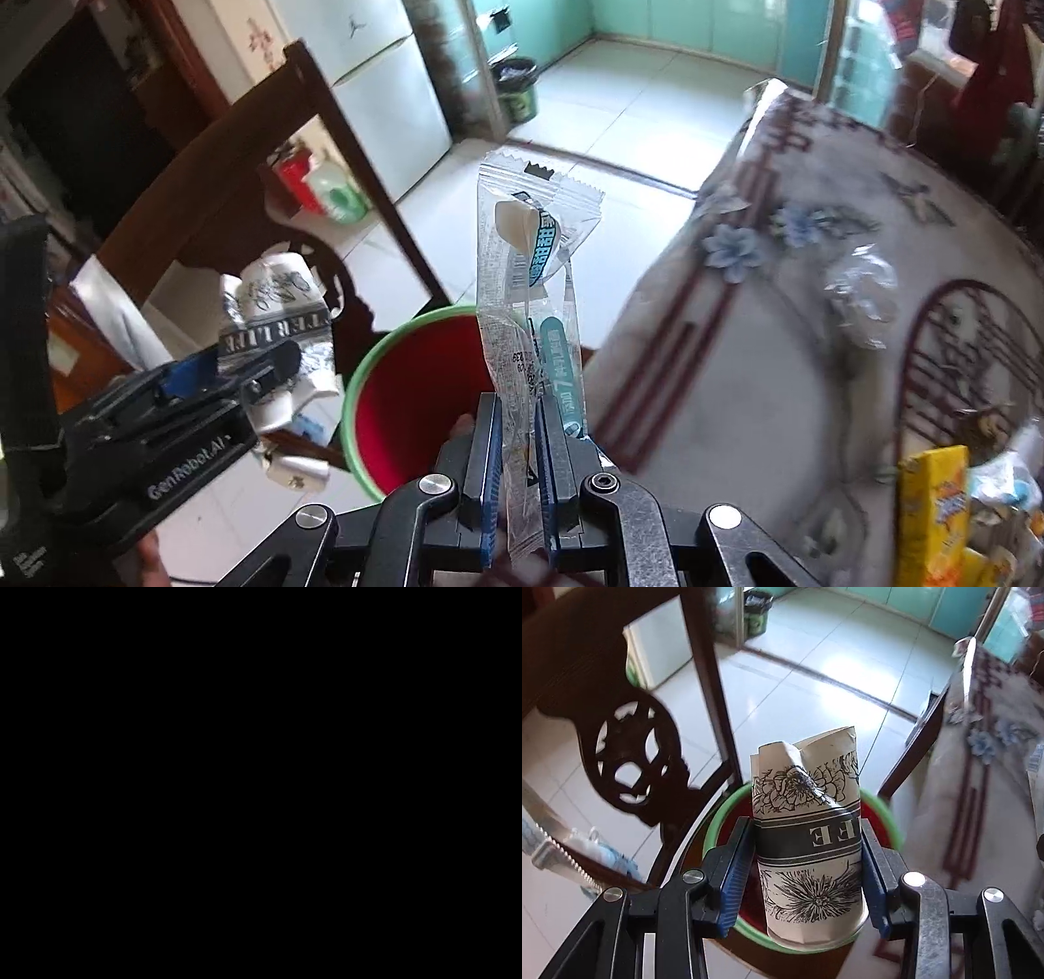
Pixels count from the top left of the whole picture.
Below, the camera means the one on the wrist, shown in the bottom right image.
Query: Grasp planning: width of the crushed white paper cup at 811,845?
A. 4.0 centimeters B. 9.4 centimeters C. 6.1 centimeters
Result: A
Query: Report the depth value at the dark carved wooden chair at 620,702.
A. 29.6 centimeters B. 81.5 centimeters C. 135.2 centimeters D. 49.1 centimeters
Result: A
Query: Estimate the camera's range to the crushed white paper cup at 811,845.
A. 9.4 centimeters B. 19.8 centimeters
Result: A
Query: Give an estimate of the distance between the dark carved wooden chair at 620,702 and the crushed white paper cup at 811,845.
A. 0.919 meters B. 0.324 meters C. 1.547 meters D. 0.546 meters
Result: B
